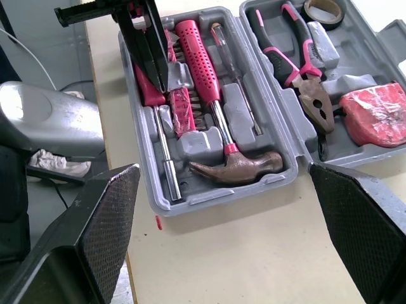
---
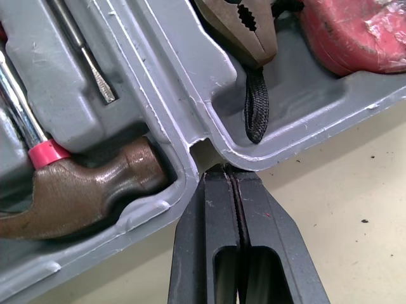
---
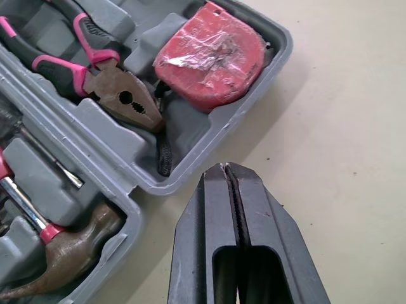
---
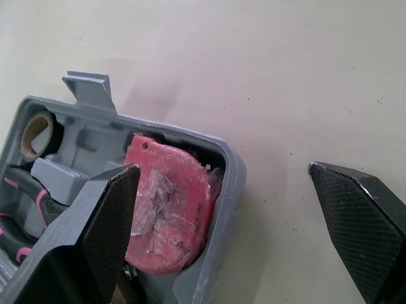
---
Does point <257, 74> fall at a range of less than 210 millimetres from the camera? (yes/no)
yes

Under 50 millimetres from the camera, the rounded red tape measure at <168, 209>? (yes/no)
no

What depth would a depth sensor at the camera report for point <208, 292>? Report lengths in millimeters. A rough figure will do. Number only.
96

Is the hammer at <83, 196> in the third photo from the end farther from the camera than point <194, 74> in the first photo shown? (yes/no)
no

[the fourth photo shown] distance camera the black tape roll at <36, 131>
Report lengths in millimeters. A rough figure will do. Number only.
196

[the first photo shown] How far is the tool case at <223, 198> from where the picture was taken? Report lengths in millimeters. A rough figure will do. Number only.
188

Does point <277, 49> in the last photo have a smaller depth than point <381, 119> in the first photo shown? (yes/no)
yes

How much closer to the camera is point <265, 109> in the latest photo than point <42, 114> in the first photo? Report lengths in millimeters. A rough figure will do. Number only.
219

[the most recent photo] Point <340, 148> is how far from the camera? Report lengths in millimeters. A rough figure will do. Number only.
93

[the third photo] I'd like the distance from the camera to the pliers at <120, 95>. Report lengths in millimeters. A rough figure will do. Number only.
149

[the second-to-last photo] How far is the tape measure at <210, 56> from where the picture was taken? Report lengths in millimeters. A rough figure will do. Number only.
136

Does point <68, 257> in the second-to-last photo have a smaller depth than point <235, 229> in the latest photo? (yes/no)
no

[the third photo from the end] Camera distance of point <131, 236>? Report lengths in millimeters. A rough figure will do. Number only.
86

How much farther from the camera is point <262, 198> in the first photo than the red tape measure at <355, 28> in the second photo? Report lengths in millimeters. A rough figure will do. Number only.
121

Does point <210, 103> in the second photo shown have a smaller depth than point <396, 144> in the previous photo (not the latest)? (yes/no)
yes

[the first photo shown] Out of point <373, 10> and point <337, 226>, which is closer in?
point <337, 226>

